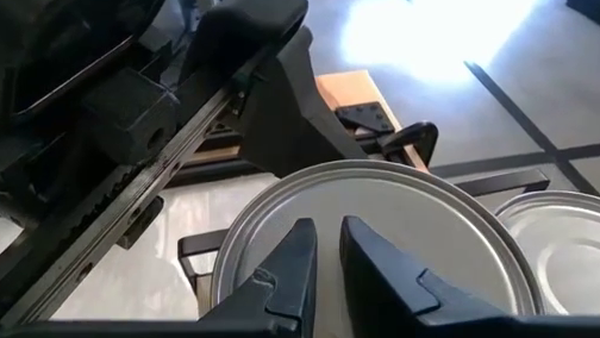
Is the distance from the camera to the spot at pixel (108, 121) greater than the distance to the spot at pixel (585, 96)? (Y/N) N
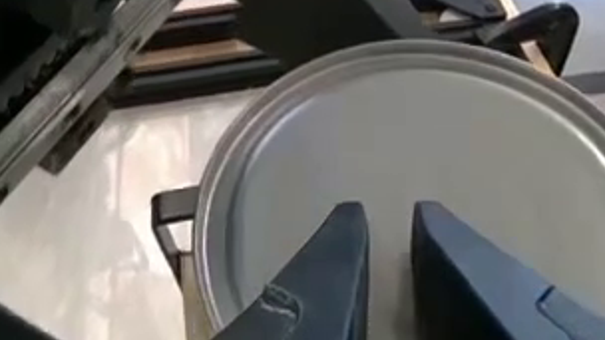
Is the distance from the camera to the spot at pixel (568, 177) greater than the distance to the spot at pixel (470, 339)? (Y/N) Y
